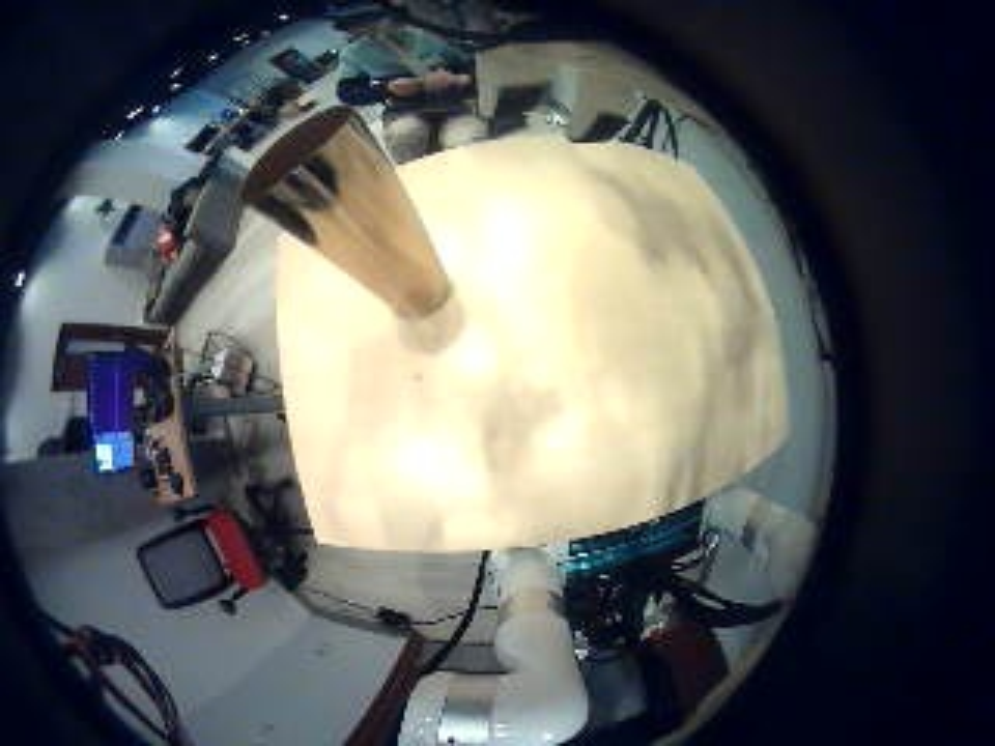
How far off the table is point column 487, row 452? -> 0.0 centimeters
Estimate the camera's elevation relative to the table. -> 33.7 centimeters
